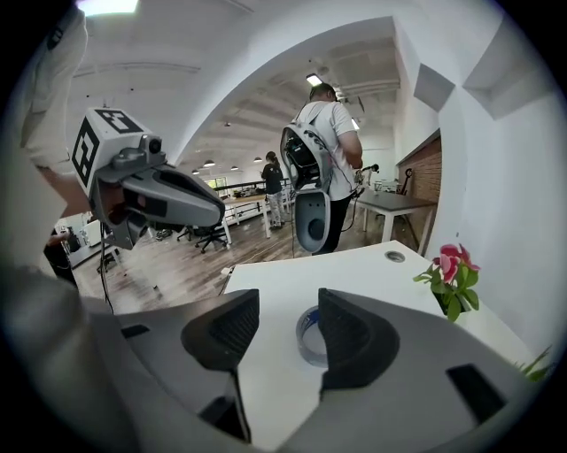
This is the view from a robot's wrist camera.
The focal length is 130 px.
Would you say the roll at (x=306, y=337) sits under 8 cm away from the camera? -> no
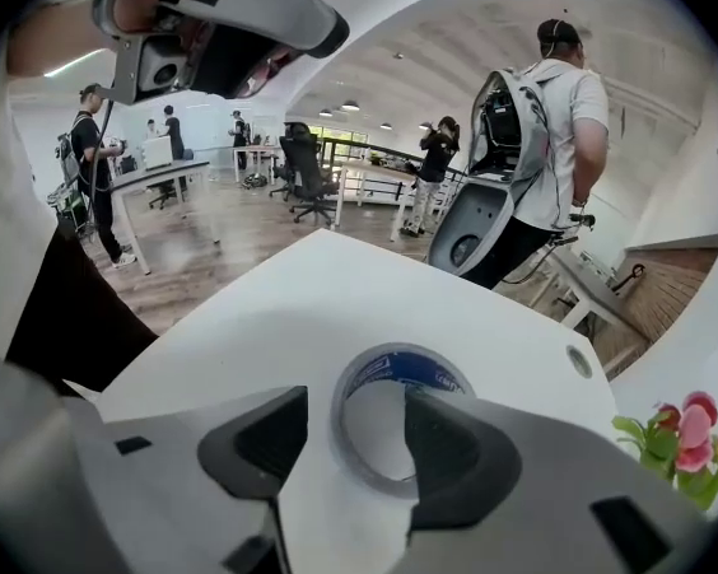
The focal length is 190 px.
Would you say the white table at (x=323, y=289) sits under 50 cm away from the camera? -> yes
